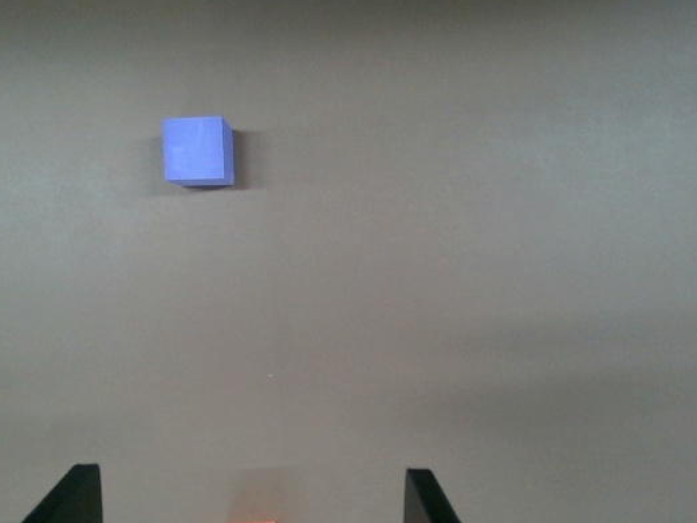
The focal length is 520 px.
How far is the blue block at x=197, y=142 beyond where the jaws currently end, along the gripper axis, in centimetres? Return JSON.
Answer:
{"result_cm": 36.0}
